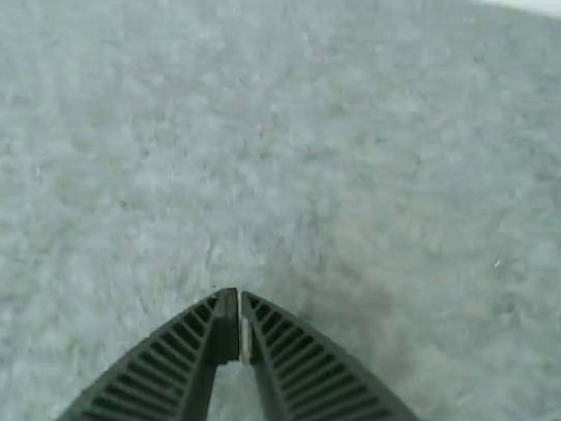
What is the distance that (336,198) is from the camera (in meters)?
0.279

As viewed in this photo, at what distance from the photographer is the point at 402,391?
0.722 ft

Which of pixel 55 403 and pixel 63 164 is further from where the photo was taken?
pixel 63 164

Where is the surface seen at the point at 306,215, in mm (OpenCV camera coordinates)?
(15, 3, 267)

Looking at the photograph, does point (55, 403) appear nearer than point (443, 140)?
Yes

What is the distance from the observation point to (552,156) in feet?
1.099

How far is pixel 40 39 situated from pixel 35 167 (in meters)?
0.108

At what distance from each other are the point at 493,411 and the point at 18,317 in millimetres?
224

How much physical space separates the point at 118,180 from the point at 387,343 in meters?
0.167

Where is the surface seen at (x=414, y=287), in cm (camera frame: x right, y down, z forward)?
(7.2, 4.1, 25.4)

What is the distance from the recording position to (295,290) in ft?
0.784

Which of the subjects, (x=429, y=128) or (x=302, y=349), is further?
(x=429, y=128)

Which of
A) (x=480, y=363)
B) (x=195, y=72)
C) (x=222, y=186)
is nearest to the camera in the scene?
(x=480, y=363)

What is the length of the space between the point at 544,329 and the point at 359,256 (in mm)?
105

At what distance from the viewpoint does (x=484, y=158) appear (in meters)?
0.321

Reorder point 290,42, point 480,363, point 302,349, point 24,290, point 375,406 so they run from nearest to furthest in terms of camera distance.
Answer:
point 375,406, point 302,349, point 24,290, point 480,363, point 290,42

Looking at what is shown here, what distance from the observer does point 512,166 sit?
1.057ft

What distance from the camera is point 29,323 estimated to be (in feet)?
0.673

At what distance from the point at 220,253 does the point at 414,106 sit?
0.186 m

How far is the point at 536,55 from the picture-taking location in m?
0.404

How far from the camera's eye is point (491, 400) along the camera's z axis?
226 millimetres

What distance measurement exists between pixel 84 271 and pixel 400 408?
0.182 meters

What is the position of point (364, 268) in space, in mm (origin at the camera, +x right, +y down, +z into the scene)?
(46, 31, 254)
